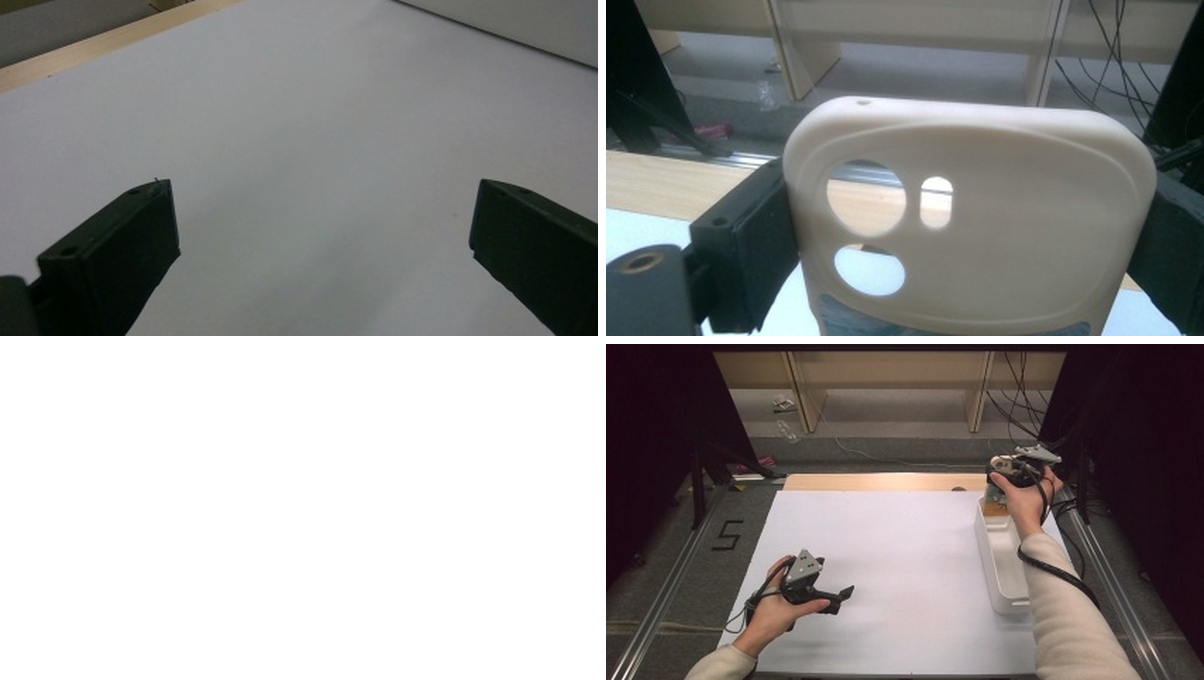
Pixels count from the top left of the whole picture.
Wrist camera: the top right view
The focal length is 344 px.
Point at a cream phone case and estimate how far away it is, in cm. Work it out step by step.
Pixel: (972, 218)
Opposite edges: (794, 216), (1145, 216)
Size in pixels = 1145 - 794 = 351 px
True size ~ 7.9 cm
Depth = focal length * true size / size in pixels = 344 * 7.9 / 351 = 7.7 cm
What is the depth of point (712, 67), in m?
2.114
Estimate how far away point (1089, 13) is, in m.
1.275
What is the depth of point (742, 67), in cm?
209.8
